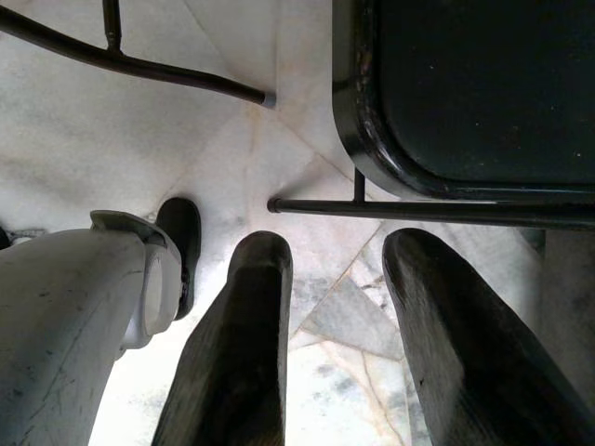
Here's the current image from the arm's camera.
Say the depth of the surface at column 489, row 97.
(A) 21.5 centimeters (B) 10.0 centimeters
(A) 21.5 centimeters
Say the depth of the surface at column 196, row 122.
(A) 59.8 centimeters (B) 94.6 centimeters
(A) 59.8 centimeters
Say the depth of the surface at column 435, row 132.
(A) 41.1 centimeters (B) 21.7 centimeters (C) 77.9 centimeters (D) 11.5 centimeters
(B) 21.7 centimeters
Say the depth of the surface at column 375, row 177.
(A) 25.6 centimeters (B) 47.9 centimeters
(A) 25.6 centimeters
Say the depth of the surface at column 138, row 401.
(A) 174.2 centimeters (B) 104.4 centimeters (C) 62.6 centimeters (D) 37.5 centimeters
(C) 62.6 centimeters
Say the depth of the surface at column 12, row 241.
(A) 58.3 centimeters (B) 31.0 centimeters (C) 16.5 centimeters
(A) 58.3 centimeters
